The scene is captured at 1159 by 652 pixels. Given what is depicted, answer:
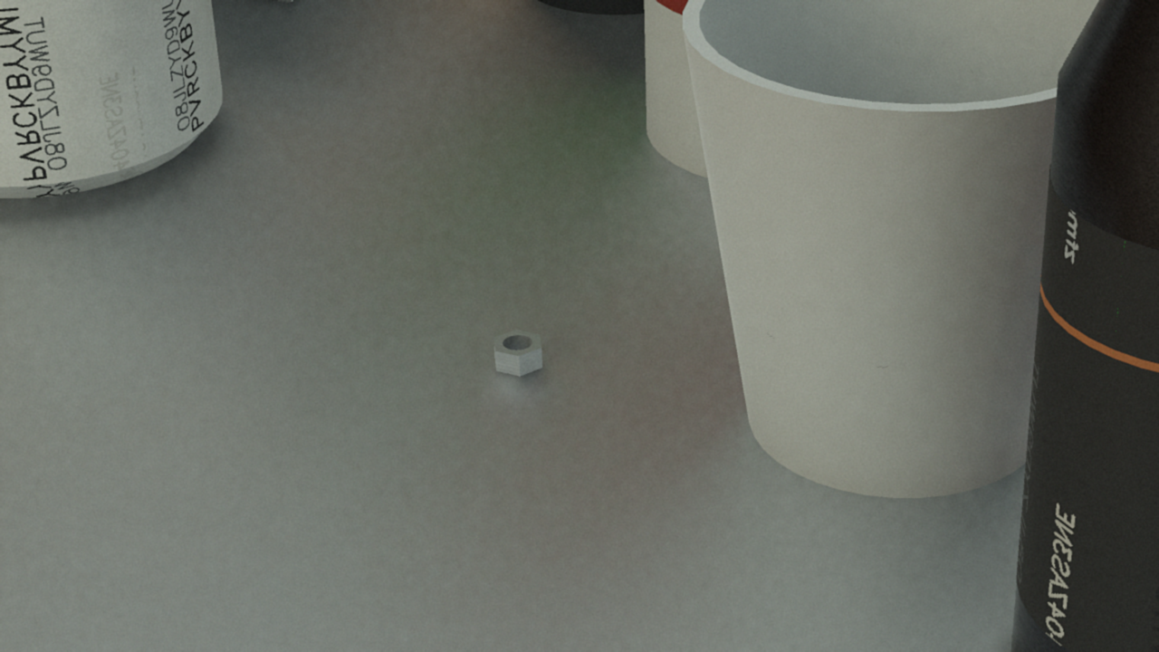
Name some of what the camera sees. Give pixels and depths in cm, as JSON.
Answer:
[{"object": "cup", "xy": [883, 225], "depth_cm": 37.0}]

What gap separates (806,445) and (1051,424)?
0.273 feet

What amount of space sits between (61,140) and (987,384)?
0.240 metres

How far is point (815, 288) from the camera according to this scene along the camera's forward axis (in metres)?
0.384

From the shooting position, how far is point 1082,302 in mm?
315

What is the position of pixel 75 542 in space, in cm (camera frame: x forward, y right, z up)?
(40.3, -9.3, -4.0)

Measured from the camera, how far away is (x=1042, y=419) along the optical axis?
1.096 ft

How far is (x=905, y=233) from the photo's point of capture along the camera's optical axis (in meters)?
0.370

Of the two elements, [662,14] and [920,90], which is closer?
[920,90]

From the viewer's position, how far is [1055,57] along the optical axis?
1.361 ft

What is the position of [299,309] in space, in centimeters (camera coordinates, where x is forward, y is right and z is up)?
(47.8, -6.1, 0.4)

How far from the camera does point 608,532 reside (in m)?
0.401

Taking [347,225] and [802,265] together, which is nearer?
[802,265]

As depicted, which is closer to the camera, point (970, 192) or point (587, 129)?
point (970, 192)

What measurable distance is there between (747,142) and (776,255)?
2.2cm

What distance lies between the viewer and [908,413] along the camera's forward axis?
39.4cm

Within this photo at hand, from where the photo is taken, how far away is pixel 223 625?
380mm

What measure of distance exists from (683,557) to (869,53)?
110 mm
